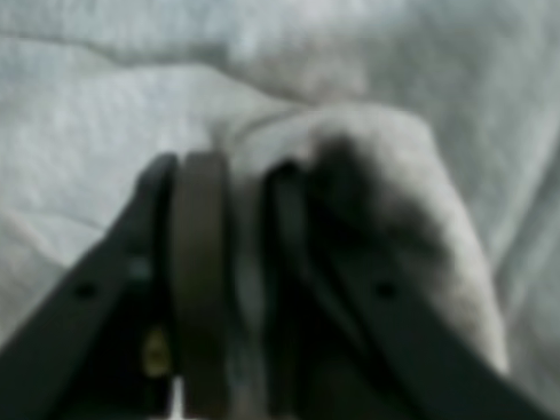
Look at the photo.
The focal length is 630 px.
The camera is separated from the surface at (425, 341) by 0.074 m.
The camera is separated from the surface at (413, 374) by 0.068 m.
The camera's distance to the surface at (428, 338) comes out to 0.075 m.
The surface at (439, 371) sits 0.069 m from the camera.
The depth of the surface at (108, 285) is 0.082 m.
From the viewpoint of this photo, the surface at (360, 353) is 0.076 m away.
